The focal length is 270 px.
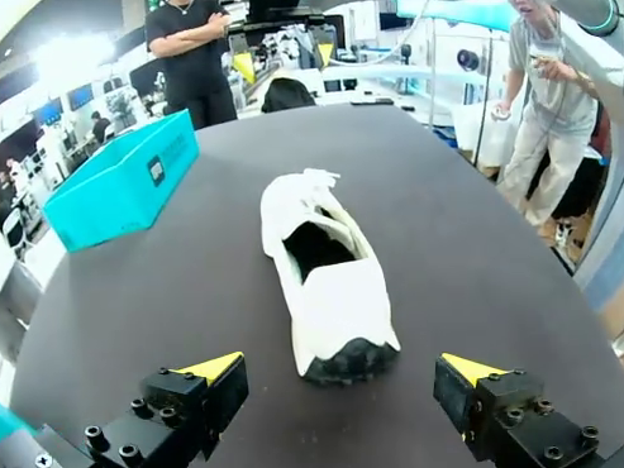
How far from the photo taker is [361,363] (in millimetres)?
165

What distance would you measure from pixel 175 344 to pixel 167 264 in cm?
14.3

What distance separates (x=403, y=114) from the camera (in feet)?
2.537

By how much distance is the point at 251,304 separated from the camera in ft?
0.937

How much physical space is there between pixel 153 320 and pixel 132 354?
5.4 centimetres

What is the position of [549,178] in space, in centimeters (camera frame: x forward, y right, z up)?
(94.0, 118.6, 31.9)

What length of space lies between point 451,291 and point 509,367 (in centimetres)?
10.7

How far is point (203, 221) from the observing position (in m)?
0.429

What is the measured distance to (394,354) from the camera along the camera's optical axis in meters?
0.215

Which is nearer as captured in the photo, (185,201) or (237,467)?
(237,467)

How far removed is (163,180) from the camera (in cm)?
51.1

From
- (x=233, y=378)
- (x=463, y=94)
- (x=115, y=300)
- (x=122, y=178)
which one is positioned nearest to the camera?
(x=233, y=378)

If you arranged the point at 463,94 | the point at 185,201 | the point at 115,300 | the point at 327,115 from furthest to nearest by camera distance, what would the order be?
the point at 463,94 → the point at 327,115 → the point at 185,201 → the point at 115,300

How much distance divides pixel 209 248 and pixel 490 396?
0.378 metres

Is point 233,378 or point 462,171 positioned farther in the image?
point 462,171

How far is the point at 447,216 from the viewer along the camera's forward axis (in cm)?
35.6

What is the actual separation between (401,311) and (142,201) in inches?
18.34

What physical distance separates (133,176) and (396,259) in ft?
1.497

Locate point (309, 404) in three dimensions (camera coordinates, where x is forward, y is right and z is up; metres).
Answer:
(0.193, -0.006, -0.142)

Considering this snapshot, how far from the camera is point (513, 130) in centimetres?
143.3

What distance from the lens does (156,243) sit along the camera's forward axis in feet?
1.328

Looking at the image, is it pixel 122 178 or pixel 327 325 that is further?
pixel 122 178

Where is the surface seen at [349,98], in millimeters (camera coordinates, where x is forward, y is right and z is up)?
(2835, 401, 1604)
